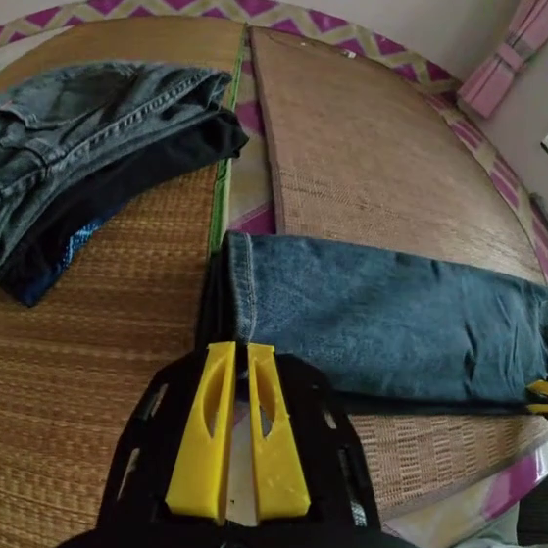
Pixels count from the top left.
depth of the surface at (418, 163) (centimetres): 68.4
camera-to-surface at (6, 416) distance (centimetres): 16.2
further back: the surface at (41, 432) or the surface at (135, 210): surface at (135, 210)
nearest to cam (the surface at (38, 249)|the surface at (70, 515)): surface at (70, 515)
